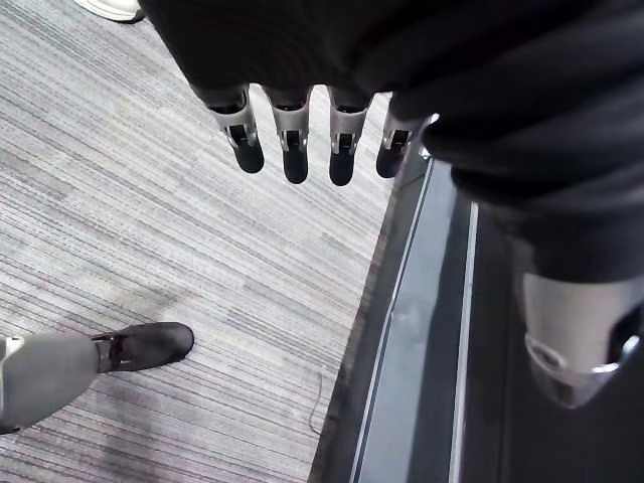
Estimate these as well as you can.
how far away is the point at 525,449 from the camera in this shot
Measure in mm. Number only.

496

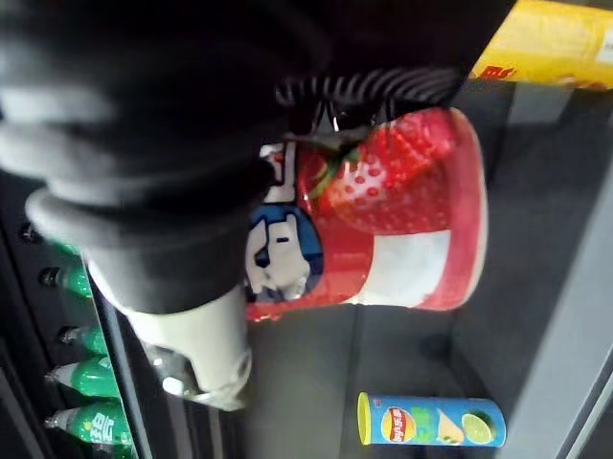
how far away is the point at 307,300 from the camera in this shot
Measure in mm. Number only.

89

